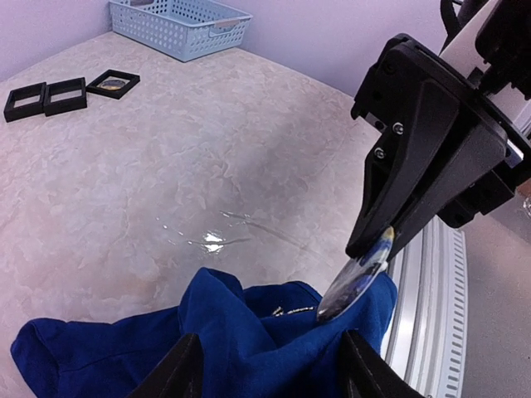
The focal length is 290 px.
Q1. how far r the fingers from the garment at <260, 354>
Answer in millimeters. Digits only.
A1. 4

